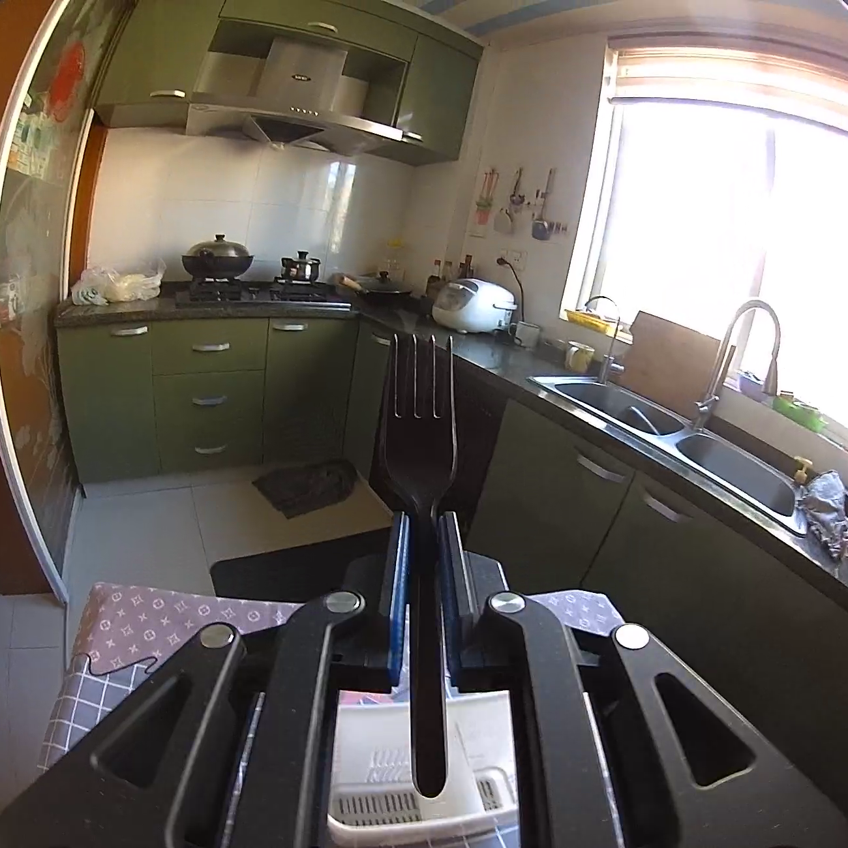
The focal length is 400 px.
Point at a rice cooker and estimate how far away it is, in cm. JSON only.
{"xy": [466, 304], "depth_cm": 147.3}
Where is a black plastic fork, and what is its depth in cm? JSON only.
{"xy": [419, 434], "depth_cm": 13.6}
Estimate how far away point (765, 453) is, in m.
0.857
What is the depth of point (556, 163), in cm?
137.0
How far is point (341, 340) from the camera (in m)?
1.664
